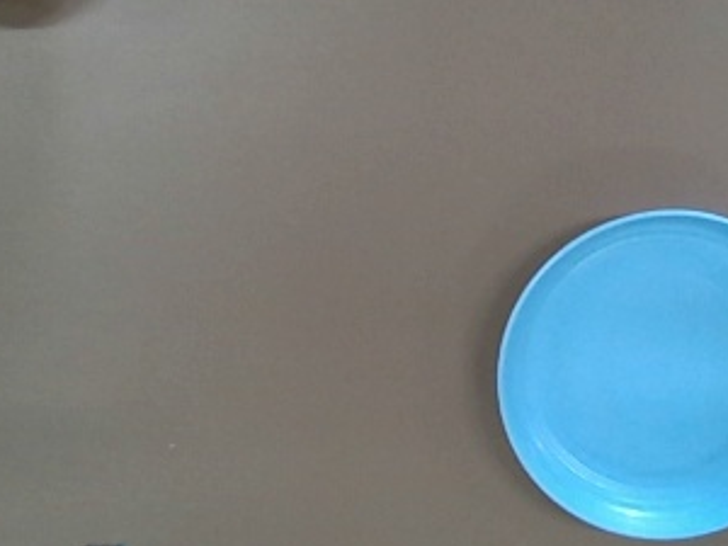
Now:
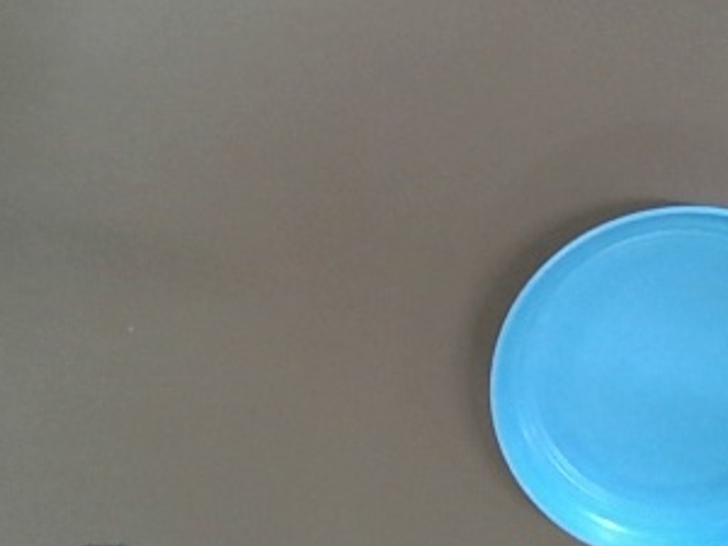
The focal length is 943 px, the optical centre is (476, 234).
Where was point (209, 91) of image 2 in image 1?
[201, 218]
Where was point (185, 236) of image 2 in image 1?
[206, 350]
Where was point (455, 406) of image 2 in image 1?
[475, 442]
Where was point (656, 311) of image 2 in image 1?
[628, 314]
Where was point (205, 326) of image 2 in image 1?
[239, 426]
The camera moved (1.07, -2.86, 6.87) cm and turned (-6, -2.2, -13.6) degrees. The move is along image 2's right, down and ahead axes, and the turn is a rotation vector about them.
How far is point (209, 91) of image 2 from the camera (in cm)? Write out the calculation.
In image 1: (201, 218)
Lens distortion: small
With the camera's turn undone = (201, 218) rotated by (6, 2.2, 13.6) degrees = (260, 60)
Disparity in x = 260 - 209 = 51 px
Pixels from centre = 260 - 476 = -216 px
Depth = (focal length × move right - pixels from centre × move ahead) / disparity = (943 × 1.07 - (-216) × 6.87) / 51 = (1009.01 - (-1483.92)) / 51 = 2492.93 / 51 = 48.9 cm
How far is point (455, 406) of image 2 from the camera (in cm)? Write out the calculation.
In image 1: (475, 442)
Lens distortion: small
With the camera's turn undone = (475, 442) rotated by (6, 2.2, 13.6) degrees = (474, 340)
Disparity in y = 340 - 406 = -66 px
Pixels from centre = 340 - 234 = 106 px
Depth = (focal length × move down - pixels from centre × move ahead) / disparity = (943 × (-2.86) - 106 × 6.87) / (-66) = (-2696.98 - 728.22) / (-66) = -3425.2 / (-66) = 51.9 cm
